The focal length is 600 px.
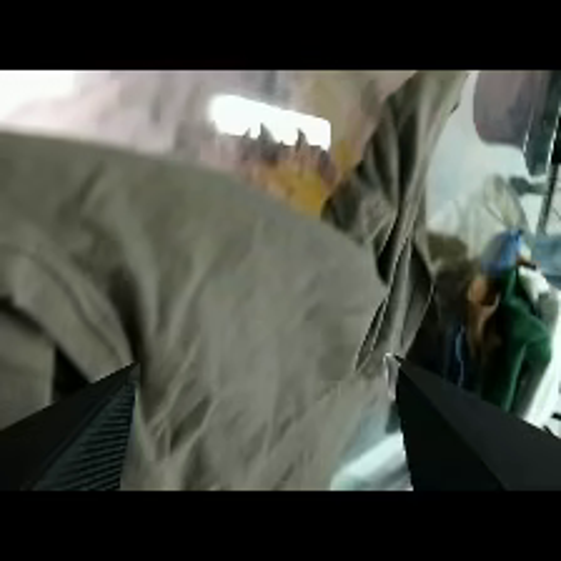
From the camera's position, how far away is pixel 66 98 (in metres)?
0.29

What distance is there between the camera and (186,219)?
38.2 centimetres

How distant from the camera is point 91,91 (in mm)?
305

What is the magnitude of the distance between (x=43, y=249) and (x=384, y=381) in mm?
509

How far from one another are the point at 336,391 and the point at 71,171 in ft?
1.32

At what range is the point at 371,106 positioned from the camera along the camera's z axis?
56.2 cm

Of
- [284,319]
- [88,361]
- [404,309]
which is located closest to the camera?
[88,361]

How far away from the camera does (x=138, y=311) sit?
0.36 meters

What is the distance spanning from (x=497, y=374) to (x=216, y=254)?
0.62m

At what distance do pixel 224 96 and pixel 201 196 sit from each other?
0.07 m

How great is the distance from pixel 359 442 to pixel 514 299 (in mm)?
362

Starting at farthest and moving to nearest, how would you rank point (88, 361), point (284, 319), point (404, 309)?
point (404, 309) → point (284, 319) → point (88, 361)

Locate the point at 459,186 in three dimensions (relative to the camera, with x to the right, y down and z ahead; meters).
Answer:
(0.262, -0.137, 0.795)

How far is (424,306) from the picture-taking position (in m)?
0.78

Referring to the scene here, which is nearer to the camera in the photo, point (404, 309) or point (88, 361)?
point (88, 361)

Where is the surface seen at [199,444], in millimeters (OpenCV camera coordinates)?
(-43, 107, 416)

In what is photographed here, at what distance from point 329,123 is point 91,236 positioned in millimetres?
261

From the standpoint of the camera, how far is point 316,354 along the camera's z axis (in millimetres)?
559

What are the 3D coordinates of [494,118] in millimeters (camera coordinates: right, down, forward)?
(339, -249, 872)

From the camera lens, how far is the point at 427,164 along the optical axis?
0.67 m

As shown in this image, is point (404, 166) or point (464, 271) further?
point (464, 271)

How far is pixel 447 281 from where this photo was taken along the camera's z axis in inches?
32.71

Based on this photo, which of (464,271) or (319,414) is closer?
(319,414)
